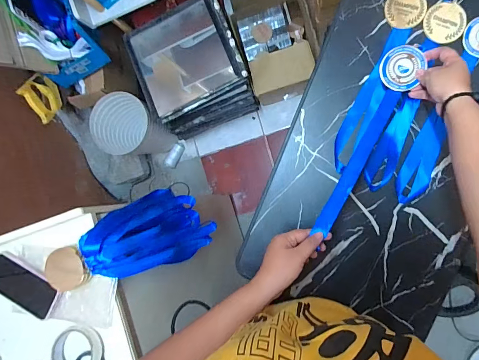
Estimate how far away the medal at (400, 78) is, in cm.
54.3
